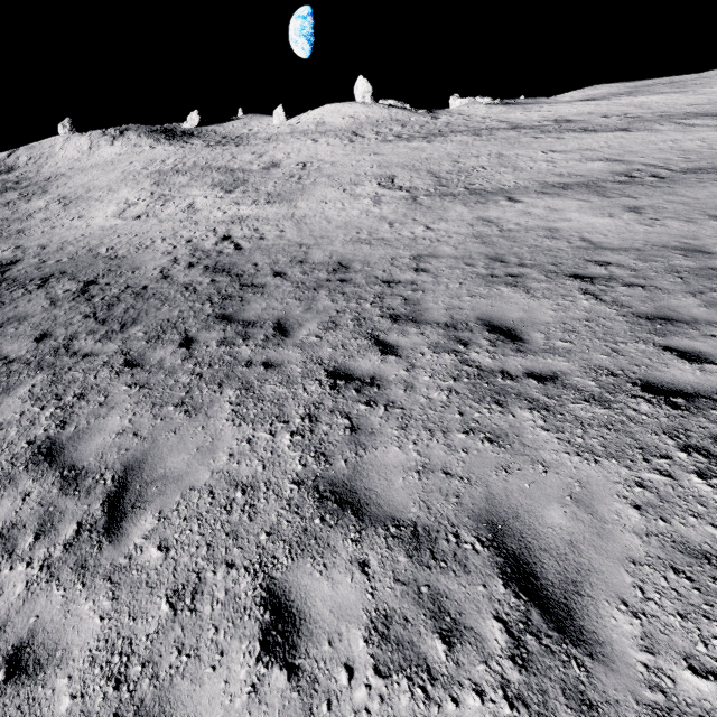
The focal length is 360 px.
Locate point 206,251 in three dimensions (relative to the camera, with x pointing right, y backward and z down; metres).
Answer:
(-6.07, -14.33, -4.28)

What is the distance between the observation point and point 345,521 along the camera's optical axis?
3375 mm

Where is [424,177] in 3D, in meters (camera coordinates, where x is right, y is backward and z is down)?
(3.65, -19.97, -10.08)

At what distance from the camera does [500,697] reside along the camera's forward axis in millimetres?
2221

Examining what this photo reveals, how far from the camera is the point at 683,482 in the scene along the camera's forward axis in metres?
3.24

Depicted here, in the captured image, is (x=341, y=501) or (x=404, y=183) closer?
(x=341, y=501)

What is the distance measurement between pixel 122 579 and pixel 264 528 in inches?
50.0

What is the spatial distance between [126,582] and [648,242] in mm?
11858

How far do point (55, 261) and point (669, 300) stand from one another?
21.3 metres

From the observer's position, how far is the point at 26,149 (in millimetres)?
49000

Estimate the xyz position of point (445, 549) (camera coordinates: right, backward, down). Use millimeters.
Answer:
(735, -3035, 1617)

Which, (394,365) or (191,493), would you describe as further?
(394,365)

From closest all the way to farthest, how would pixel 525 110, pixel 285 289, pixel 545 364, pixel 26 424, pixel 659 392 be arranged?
pixel 659 392 < pixel 545 364 < pixel 26 424 < pixel 285 289 < pixel 525 110

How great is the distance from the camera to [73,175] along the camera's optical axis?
3938 cm

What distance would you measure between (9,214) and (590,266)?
126ft

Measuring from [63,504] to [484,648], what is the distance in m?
4.47

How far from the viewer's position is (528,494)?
3.35 metres

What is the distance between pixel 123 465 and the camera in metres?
4.40

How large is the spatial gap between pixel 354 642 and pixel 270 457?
2097mm

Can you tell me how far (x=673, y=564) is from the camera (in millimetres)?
2691

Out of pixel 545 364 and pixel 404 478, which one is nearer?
pixel 404 478

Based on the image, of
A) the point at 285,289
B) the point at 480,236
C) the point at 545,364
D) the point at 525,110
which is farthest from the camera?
the point at 525,110

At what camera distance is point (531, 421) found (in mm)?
4141
